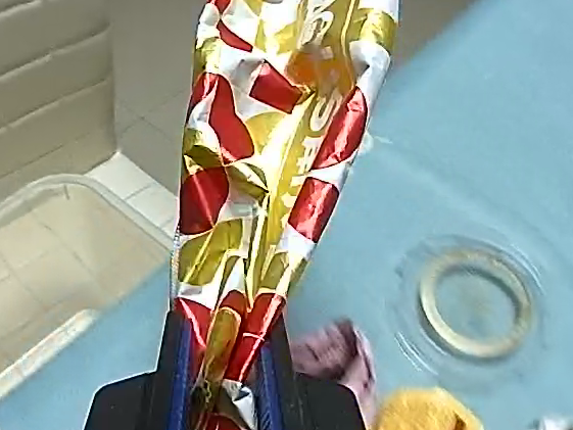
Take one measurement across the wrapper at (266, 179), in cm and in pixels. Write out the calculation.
Real size ≈ 3.2 cm
Edges: (183, 159), (337, 196)
Size in pixels = √((337 - 183)² + (196 - 159)²) = 158 px
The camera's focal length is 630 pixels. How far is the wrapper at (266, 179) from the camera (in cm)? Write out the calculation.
Distance from the camera = focal length × real size / size in pixels = 630 × 3.2 / 158 = 12.8 cm
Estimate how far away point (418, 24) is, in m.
1.753
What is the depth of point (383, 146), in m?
0.346
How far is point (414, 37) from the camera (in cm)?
170.2
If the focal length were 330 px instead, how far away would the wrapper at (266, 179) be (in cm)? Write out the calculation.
Distance from the camera = focal length × real size / size in pixels = 330 × 3.2 / 158 = 6.7 cm
